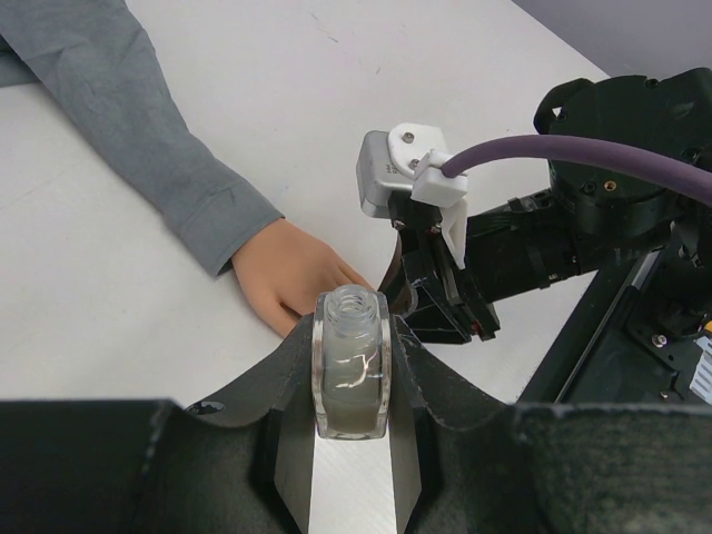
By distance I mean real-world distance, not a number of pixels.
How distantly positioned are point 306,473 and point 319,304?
44mm

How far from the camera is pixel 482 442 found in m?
0.043

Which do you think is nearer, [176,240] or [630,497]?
[630,497]

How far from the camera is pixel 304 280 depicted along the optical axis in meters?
0.361

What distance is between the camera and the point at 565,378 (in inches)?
16.81

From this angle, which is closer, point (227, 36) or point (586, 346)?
point (586, 346)

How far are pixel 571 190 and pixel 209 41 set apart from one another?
0.450m

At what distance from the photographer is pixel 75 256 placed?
1.191ft

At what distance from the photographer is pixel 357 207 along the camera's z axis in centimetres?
44.3

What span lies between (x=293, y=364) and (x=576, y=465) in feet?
0.251

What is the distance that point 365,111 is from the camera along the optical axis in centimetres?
49.4

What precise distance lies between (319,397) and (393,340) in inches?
1.00

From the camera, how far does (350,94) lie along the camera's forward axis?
0.499 metres

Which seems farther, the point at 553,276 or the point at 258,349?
the point at 258,349

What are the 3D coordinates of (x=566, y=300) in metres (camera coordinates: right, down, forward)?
(0.219, 0.029, 0.457)

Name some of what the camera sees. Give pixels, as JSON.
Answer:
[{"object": "clear bottle", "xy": [352, 378]}]

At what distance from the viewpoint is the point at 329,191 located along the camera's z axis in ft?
1.454

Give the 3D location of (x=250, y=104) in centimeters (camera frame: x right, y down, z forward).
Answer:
(-11.4, -18.0, 46.2)
